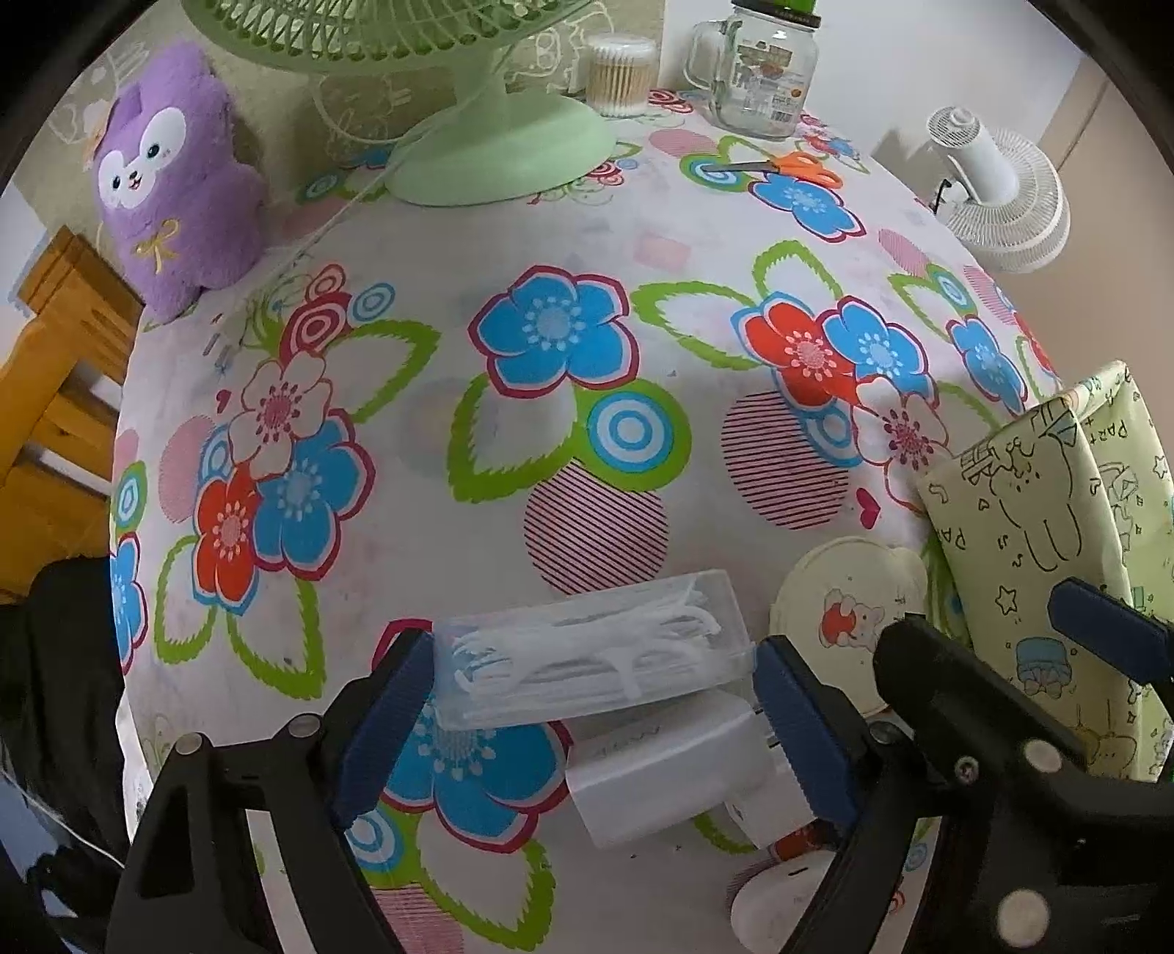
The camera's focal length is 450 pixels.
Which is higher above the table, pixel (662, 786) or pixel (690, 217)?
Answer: Pixel (662, 786)
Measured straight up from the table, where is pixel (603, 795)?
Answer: 1.8 inches
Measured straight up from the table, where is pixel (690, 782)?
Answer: 1.8 inches
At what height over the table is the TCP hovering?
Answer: 1.2 inches
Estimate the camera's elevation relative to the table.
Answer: 6.6 inches
